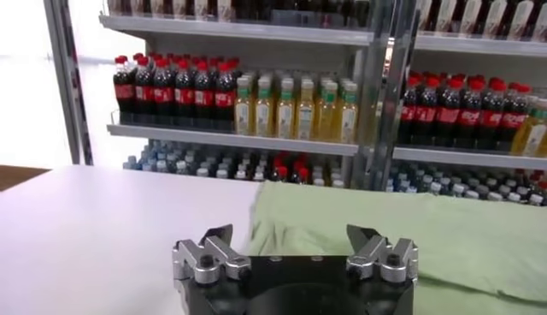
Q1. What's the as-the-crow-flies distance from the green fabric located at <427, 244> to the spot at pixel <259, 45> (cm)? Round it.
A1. I get 106 centimetres.

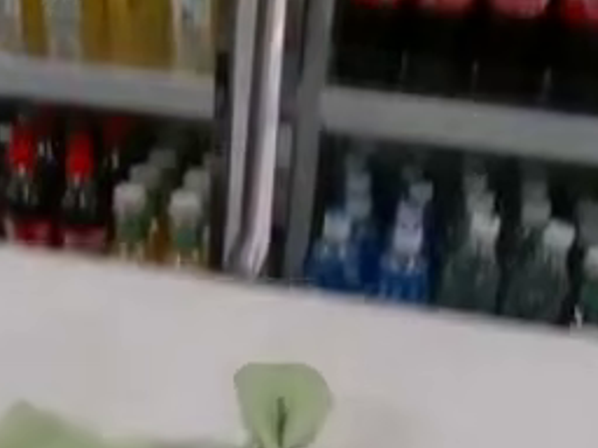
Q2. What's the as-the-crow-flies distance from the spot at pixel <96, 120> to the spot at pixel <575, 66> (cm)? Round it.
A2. I get 61 centimetres.

